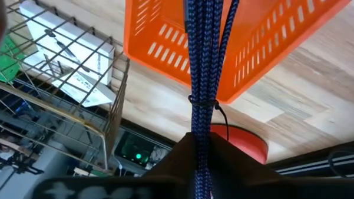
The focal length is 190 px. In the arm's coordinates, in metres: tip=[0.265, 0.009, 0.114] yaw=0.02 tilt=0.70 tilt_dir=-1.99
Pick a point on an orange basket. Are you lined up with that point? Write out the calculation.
Orange basket: pixel (255, 53)
Where the gripper would land, going straight down: (243, 20)
Error right in the picture ≈ 0.019 m
Error up in the picture ≈ -0.010 m
Picture right, in the arm's axes = (cos(yaw), sin(yaw)) = (cos(0.02), sin(0.02)) = (1.000, 0.020)
Picture up, in the arm's axes = (-sin(yaw), cos(yaw)) = (-0.020, 1.000)
Move = error right · picture right + error up · picture up = 0.019 · (1.000, 0.020) + (-0.010) · (-0.020, 1.000) = (0.019, -0.010) m
New position = tip + move = (0.265, 0.009) + (0.019, -0.010) = (0.284, -0.001) m
Distance to move = √(0.019² + (-0.010)²) = 0.021 m
Lined up (within 0.02 m)? 0.021 ≥ 0.02, so no
